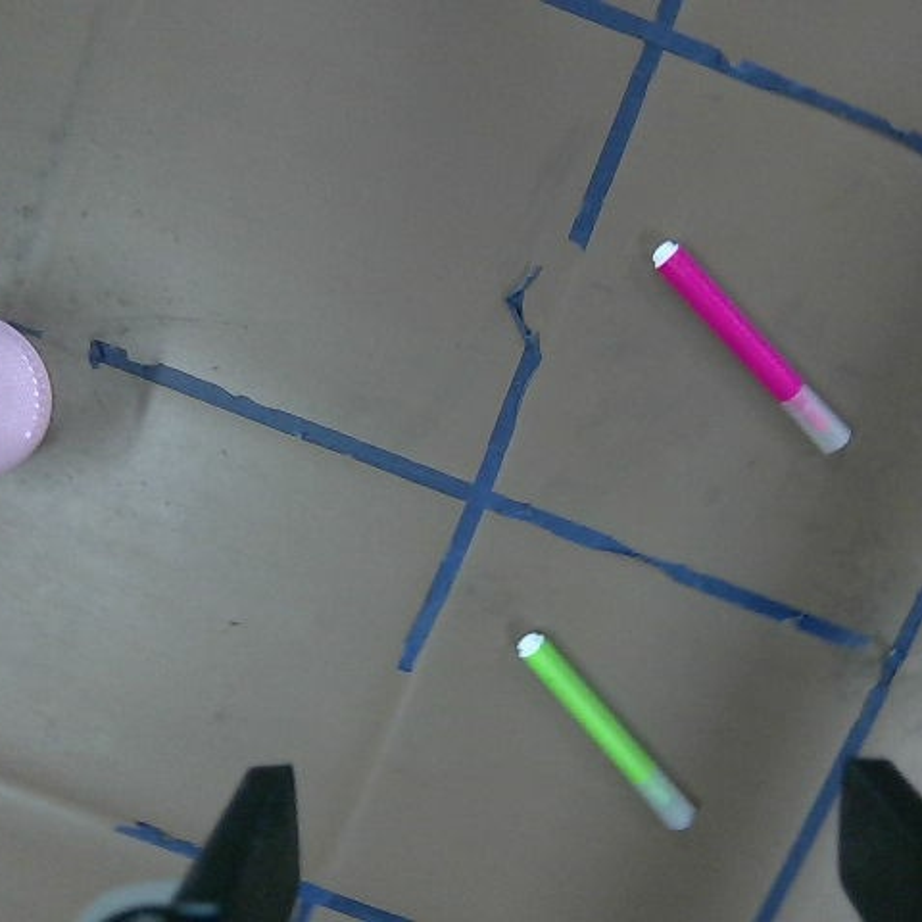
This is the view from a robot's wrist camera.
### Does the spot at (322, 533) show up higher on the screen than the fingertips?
Yep

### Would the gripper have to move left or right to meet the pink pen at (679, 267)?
right

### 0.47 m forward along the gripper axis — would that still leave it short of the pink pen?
Nope

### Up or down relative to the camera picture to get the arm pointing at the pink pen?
up

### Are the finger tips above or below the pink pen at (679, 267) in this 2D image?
Below

